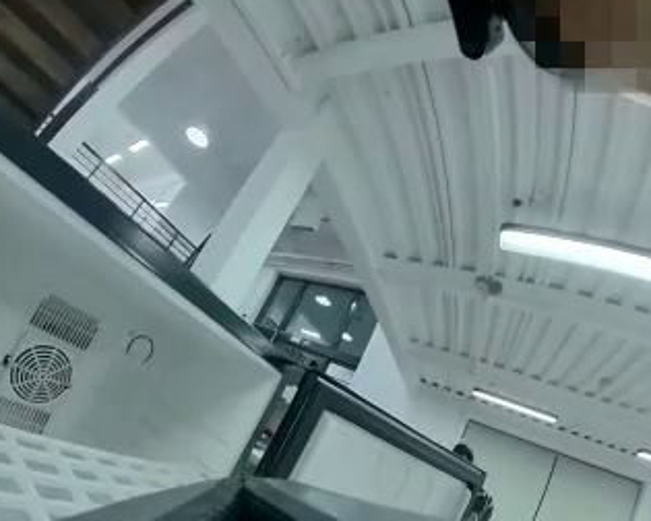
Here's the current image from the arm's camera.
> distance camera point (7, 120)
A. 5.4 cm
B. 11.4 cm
B
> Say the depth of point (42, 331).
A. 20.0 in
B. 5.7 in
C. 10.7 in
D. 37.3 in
C
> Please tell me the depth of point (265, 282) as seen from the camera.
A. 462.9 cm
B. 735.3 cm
A
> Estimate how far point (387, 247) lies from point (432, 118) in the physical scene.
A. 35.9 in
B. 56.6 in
B
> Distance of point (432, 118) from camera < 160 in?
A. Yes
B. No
A
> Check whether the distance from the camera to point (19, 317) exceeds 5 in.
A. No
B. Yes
B
